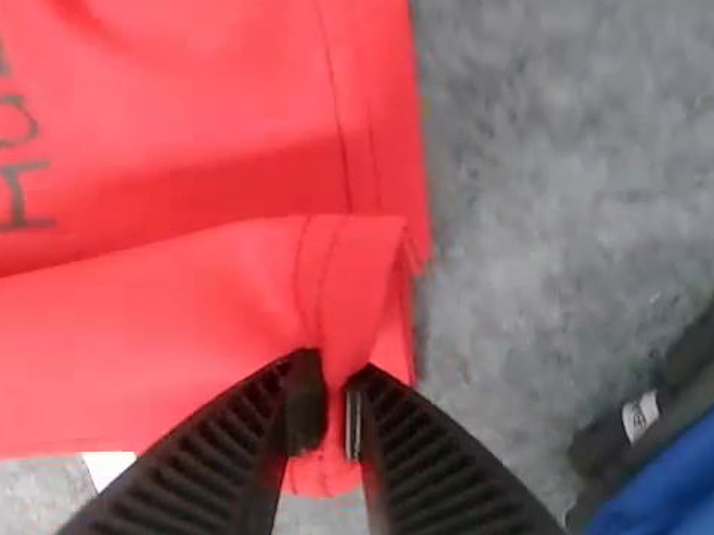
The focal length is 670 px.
What is the depth value of the point at [607, 17]?
5.3in

Hey, which is nearer the camera, the point at [487, 430] or the point at [519, 140]?
The point at [519, 140]

How far does the camera sit from the point at [332, 208]?
5.7in

